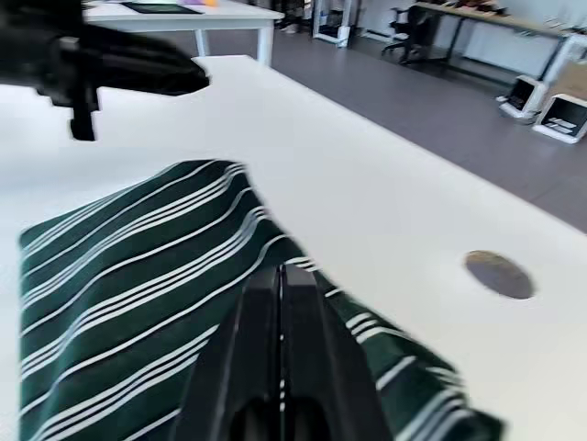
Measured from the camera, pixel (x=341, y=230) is 27 cm away.
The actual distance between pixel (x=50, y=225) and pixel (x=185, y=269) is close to 14 cm.
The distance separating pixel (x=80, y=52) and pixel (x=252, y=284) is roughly 23 cm.
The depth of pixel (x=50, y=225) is 23 cm.
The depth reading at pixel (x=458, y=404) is 16 cm.
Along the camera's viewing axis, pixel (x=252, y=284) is 8 cm out.
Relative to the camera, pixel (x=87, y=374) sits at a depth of 15 cm.
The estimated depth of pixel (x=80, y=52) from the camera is 19 cm.
